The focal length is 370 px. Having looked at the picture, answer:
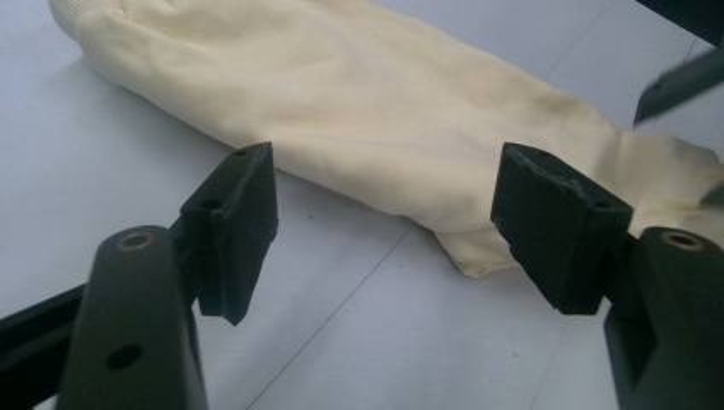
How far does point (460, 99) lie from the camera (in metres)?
0.222

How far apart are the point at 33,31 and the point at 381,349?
0.817 feet

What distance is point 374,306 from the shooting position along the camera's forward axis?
0.558 ft

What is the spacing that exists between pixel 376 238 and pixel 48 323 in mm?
139

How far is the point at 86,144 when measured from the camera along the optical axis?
0.176 meters

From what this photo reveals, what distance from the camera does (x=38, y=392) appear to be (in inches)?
2.45

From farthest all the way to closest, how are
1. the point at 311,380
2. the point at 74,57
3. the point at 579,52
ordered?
the point at 579,52
the point at 74,57
the point at 311,380

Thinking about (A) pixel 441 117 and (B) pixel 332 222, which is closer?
(B) pixel 332 222

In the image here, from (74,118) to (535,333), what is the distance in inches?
9.90

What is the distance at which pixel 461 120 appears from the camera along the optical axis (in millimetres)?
213

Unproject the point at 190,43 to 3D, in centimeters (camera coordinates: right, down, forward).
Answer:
(-8.9, -8.4, 19.2)

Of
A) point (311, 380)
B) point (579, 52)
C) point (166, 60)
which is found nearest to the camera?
point (311, 380)

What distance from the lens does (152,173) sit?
0.580ft

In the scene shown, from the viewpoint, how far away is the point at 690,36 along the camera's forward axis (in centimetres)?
39.4

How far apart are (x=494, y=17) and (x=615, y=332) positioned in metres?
0.318

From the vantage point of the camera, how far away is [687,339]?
53mm

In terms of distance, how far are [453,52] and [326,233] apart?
5.60 inches

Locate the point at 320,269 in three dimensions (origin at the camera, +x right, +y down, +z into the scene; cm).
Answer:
(-1.9, 3.0, 17.3)

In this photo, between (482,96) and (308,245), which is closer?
(308,245)

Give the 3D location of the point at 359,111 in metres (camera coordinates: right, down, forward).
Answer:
(0.000, -0.048, 0.191)

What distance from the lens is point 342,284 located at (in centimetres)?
17.2

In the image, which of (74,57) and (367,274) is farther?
(74,57)

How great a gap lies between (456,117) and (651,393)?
174 millimetres
